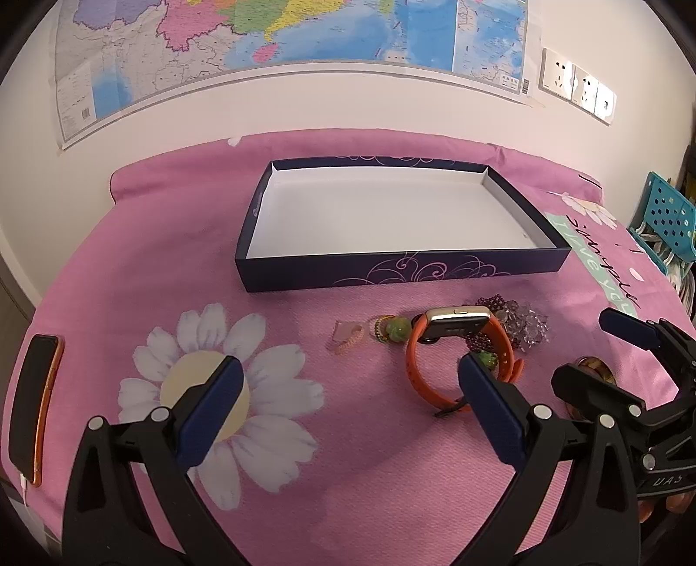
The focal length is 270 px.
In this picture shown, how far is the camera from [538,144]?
371 mm

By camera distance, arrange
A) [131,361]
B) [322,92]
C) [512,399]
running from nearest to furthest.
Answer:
1. [512,399]
2. [131,361]
3. [322,92]

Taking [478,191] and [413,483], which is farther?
[478,191]

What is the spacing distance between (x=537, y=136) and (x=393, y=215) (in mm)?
389

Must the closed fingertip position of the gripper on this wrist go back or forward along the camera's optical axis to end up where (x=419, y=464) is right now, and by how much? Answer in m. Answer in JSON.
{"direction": "back", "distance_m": 0.020}

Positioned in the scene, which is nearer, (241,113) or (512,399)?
(512,399)

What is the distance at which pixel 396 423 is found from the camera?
128mm

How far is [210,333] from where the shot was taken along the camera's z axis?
162 millimetres

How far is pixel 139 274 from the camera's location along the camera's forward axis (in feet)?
0.648

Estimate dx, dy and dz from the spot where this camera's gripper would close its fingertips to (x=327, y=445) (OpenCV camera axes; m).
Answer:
(-0.011, 0.049, -0.012)

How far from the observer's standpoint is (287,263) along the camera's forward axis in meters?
0.173

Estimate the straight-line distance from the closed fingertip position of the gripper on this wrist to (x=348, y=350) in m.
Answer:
0.031

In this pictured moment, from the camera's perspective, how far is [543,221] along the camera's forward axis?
0.764 ft

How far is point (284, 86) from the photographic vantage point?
0.307 metres

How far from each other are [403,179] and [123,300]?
34.3cm

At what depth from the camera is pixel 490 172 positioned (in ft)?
1.041

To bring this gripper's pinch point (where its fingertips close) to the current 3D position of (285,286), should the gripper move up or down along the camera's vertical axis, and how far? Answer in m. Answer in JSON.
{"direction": "up", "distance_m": 0.031}

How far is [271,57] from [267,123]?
0.358 ft

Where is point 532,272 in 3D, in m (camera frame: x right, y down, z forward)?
(0.172, -0.009, 0.211)

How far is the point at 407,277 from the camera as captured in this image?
196 millimetres

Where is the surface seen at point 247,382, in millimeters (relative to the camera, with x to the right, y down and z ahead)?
(-60, 59, 141)

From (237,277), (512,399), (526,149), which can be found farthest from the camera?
(526,149)

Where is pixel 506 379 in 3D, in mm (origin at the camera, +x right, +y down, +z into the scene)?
(89, 56, 125)

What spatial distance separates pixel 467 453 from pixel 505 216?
0.272 m

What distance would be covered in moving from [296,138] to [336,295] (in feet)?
0.936

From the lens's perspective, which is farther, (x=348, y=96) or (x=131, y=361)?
(x=348, y=96)

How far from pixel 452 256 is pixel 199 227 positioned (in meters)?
0.247
